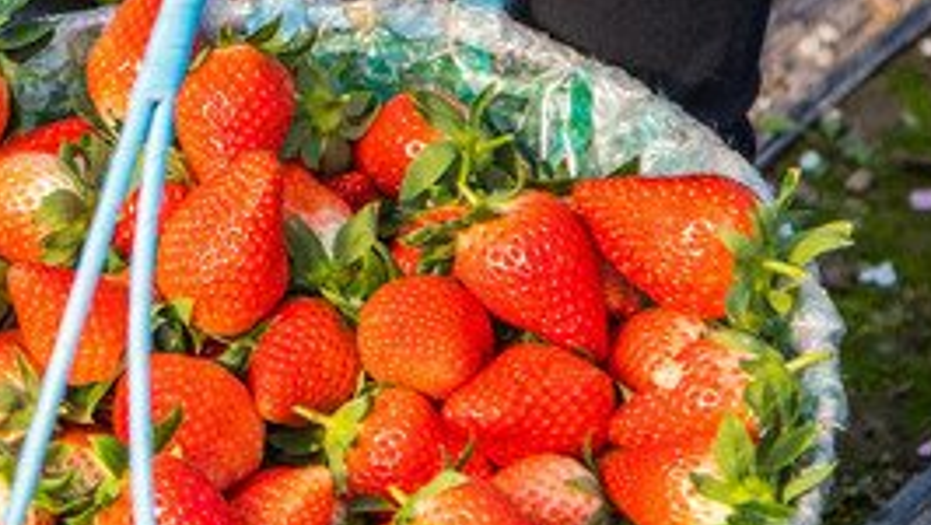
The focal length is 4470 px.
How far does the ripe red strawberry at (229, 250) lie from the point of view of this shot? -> 108.3 cm, roughly.
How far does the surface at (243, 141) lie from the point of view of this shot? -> 112.1 cm, roughly.
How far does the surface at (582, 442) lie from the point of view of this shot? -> 108.1 cm, roughly.
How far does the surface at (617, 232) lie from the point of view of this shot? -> 110.7 cm, roughly.
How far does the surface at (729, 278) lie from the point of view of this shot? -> 108.6 cm, roughly.
